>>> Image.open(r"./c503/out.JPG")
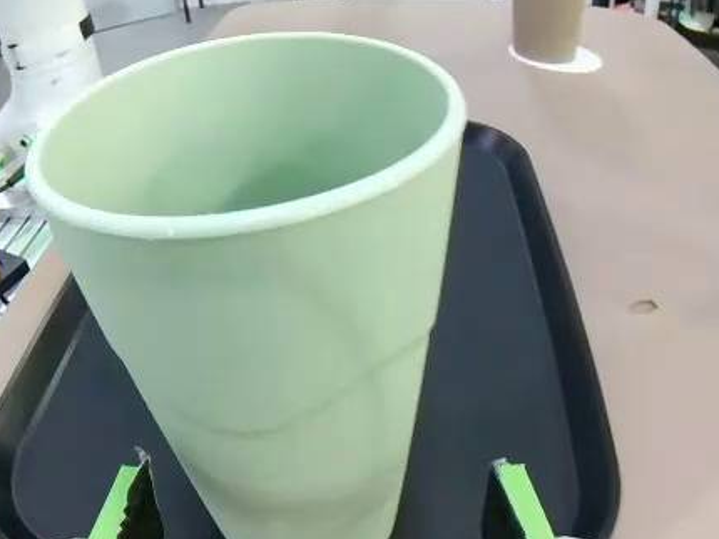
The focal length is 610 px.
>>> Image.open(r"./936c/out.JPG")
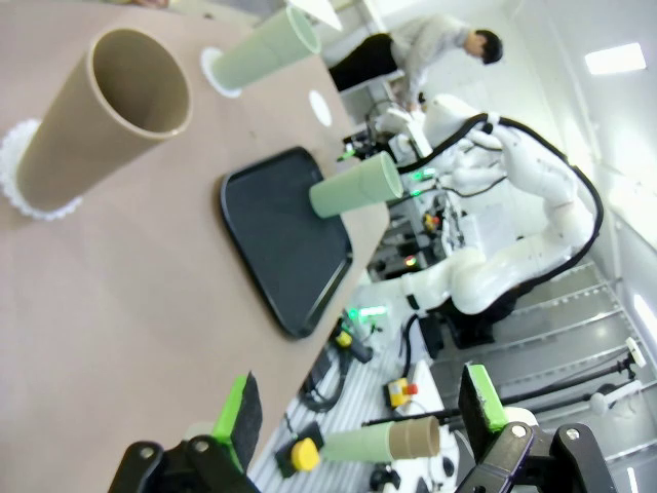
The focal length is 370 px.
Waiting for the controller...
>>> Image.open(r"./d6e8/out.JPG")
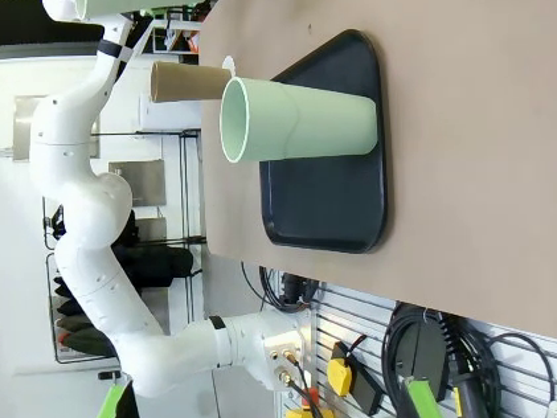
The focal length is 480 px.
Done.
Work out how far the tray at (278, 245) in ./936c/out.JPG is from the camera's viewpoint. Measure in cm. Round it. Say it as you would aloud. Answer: Fifty-seven centimetres
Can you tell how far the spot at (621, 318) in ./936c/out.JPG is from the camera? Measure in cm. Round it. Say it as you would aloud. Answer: Three hundred thirteen centimetres
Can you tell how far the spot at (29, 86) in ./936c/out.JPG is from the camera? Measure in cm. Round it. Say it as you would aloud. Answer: Twenty-five centimetres
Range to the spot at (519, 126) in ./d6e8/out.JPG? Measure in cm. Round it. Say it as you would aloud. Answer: Thirty-four centimetres
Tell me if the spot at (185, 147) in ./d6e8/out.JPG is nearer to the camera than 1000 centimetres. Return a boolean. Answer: True
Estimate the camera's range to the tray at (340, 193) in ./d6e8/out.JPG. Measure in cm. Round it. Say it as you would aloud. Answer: Sixty centimetres
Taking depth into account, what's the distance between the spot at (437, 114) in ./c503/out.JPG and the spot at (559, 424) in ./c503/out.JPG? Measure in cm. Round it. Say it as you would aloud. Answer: Sixteen centimetres
